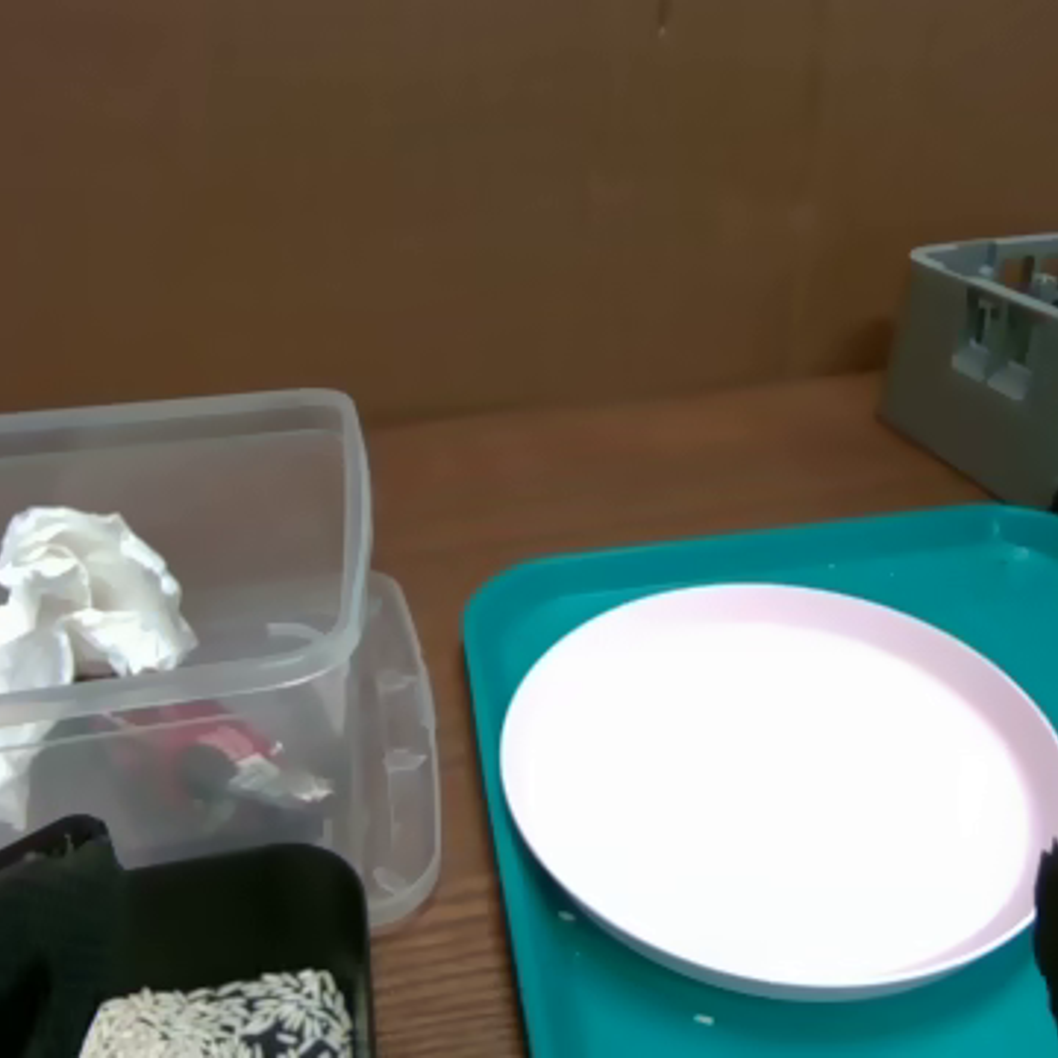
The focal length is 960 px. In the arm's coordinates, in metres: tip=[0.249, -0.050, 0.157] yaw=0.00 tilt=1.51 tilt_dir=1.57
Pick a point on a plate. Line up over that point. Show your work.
Plate: at (774, 771)
Spot straight below the gripper: below the picture
Gap right in the picture ≈ 0.066 m
Gap up in the picture ≈ 0.182 m
Picture right, in the arm's axes = (cos(yaw), sin(yaw)) = (cos(0.00), sin(0.00)) = (1.000, 0.000)
Picture up, in the arm's axes = (-sin(yaw), cos(yaw)) = (0.000, 1.000)
Move = gap right × picture right + gap up × picture up = 0.066 × (1.000, 0.000) + 0.182 × (0.000, 1.000) = (0.066, 0.182) m
New position = tip + move = (0.249, -0.050) + (0.066, 0.182) = (0.315, 0.132) m
Distance to move = √(0.066² + 0.182²) = 0.194 m
Lined up already (within 0.02 m)? 0.194 ≥ 0.02, so no
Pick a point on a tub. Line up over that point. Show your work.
Tub: at (233, 501)
Spot straight below the gripper: below the picture
Gap right in the picture ≈ -0.142 m
Gap up in the picture ≈ 0.277 m
Picture right, in the arm's axes = (cos(yaw), sin(yaw)) = (cos(0.00), sin(0.00)) = (1.000, 0.000)
Picture up, in the arm's axes = (-sin(yaw), cos(yaw)) = (0.000, 1.000)
Move = gap right × picture right + gap up × picture up = -0.142 × (1.000, 0.000) + 0.277 × (0.000, 1.000) = (-0.142, 0.277) m
New position = tip + move = (0.249, -0.050) + (-0.142, 0.277) = (0.107, 0.227) m
Distance to move = √((-0.142)² + 0.277²) = 0.311 m
Lined up already (within 0.02 m)? 0.311 ≥ 0.02, so no
